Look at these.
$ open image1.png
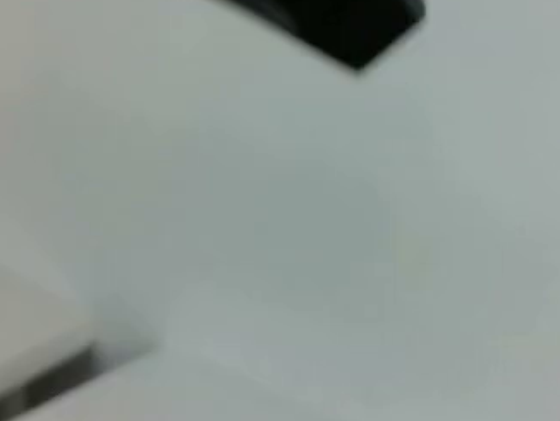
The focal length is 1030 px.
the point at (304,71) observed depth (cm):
70
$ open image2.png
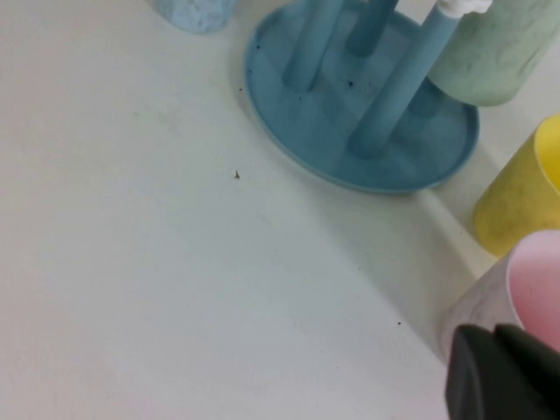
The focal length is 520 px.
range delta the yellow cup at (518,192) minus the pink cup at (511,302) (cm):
7
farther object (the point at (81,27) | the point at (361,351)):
point at (81,27)
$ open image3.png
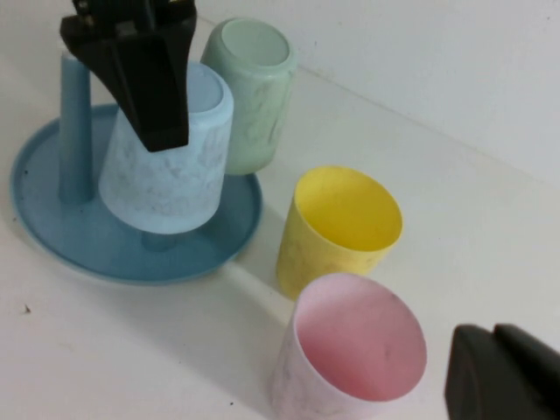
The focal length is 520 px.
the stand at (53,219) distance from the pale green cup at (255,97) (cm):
16
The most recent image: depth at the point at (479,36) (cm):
50
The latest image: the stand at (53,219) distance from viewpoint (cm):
36
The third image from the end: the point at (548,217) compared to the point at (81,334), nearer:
point at (548,217)
